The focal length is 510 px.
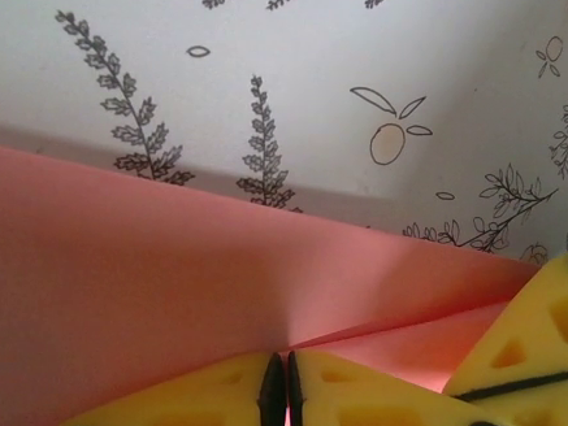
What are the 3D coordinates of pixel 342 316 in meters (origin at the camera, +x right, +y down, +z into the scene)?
(0.011, 0.019, 0.097)

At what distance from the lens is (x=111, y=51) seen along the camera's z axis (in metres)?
0.07

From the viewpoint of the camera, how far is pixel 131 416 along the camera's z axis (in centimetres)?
6.7

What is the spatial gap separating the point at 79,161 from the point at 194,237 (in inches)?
0.77

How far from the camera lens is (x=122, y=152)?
0.07 meters

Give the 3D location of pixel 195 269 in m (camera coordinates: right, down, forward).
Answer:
(-0.013, 0.009, 0.077)

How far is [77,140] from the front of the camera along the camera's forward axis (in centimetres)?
6.5

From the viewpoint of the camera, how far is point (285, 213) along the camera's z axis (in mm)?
83

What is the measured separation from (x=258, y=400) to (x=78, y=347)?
0.086 ft

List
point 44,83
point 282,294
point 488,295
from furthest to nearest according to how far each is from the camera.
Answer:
point 488,295
point 282,294
point 44,83

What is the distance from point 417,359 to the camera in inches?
4.33

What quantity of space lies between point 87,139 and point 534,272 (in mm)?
112

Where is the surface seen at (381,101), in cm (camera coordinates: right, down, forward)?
(1.8, -2.0, 9.1)

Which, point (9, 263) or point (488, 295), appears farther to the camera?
point (488, 295)

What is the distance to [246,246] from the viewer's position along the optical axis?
8.0cm

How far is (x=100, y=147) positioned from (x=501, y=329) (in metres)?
0.07

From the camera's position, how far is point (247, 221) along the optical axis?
0.260 ft

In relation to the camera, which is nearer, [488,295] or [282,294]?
[282,294]

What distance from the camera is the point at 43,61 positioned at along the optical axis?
6.1 cm

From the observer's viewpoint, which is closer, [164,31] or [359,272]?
[164,31]

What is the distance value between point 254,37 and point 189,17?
11mm

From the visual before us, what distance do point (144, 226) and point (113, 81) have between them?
20 mm

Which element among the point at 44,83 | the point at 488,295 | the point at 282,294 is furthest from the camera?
the point at 488,295
